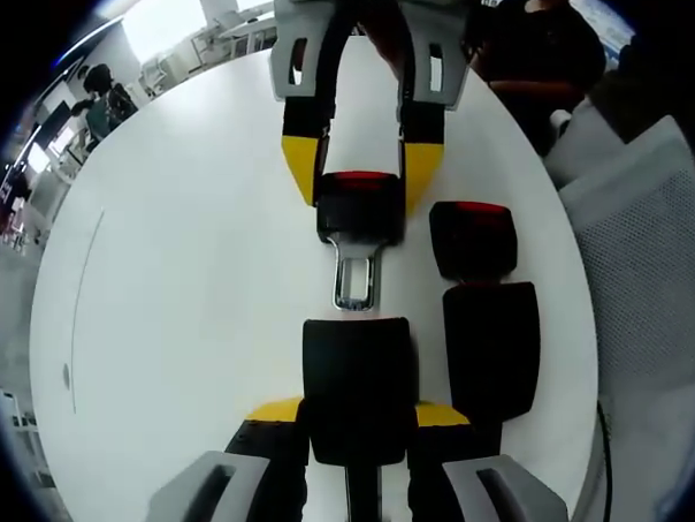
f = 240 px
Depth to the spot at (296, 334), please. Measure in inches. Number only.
5.3
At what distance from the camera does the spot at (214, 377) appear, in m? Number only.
0.126
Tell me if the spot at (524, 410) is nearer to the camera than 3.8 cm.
Nope.
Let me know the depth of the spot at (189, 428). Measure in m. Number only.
0.112
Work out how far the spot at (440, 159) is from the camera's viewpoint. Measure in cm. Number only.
11.6
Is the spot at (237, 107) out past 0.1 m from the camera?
Yep.
